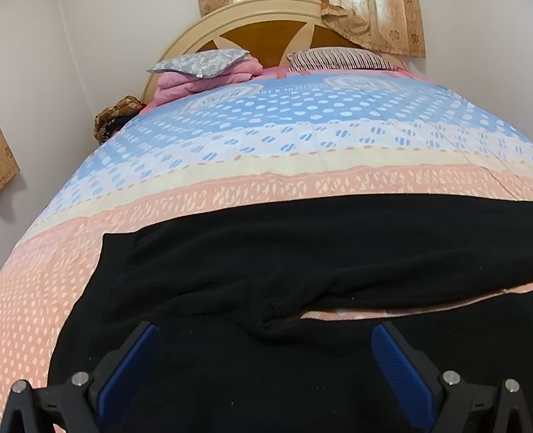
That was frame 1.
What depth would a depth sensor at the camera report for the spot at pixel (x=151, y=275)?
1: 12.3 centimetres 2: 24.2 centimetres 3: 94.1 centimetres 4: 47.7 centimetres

2

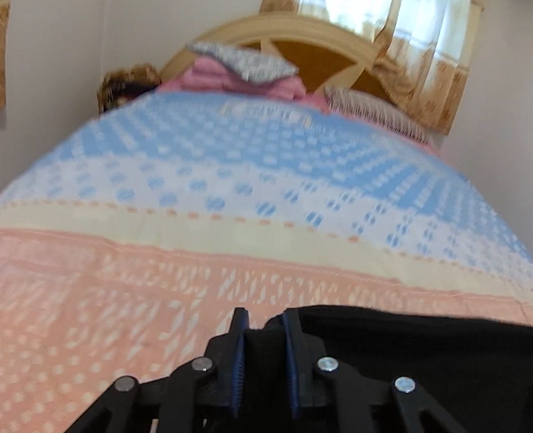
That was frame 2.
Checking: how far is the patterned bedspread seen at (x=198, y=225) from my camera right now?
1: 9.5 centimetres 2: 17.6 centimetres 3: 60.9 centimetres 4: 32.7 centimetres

4

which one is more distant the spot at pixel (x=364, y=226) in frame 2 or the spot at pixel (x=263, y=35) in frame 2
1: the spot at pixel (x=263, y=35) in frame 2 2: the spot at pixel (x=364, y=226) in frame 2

1

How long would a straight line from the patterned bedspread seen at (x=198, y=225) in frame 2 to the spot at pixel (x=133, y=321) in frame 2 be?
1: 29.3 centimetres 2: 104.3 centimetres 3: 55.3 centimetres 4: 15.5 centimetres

4

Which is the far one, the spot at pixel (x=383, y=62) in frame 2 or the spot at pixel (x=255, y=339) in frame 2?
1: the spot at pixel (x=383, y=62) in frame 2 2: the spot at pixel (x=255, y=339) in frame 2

1

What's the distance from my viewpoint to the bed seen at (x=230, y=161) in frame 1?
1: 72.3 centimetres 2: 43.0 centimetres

2

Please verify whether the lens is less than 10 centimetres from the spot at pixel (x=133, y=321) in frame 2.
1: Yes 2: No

2

